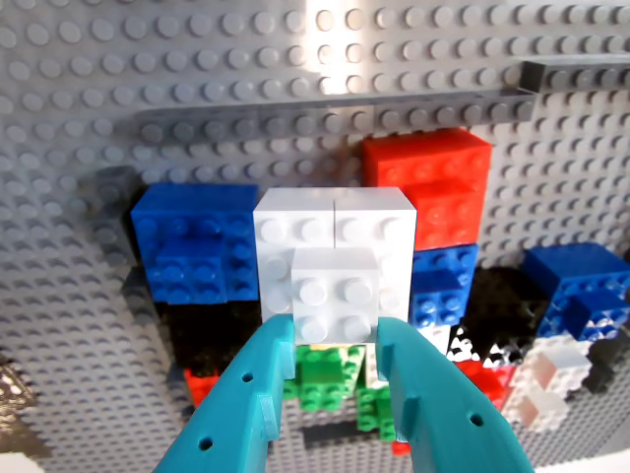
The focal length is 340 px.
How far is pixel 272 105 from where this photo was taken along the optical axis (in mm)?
99

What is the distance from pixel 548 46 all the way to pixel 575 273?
8.1cm

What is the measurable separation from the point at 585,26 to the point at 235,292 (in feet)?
0.43

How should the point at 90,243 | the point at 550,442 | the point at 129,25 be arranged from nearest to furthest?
the point at 129,25, the point at 90,243, the point at 550,442

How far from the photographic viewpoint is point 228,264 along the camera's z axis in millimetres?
103

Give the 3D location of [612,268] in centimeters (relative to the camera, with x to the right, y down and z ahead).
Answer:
(11.4, 1.4, 13.2)

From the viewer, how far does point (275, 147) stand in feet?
0.36

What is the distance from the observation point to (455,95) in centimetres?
10.4

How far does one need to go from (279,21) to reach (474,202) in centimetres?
7.1

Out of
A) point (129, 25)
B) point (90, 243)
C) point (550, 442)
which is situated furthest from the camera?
point (550, 442)

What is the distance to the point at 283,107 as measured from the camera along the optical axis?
97 mm

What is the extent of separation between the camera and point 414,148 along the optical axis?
0.10 meters

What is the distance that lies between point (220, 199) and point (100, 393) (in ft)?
0.43

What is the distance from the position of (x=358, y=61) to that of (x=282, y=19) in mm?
23

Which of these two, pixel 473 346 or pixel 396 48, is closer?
pixel 396 48

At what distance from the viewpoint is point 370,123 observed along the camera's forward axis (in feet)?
0.33

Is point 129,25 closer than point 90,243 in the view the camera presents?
Yes

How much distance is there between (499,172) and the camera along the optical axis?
124mm

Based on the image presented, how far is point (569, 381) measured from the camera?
0.483 ft

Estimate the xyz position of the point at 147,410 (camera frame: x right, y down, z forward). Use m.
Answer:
(-0.086, 0.090, 0.175)

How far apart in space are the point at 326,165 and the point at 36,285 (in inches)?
4.58

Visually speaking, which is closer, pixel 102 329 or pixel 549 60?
pixel 549 60

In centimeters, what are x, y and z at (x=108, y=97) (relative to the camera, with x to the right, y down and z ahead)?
(-5.8, -3.8, 9.7)
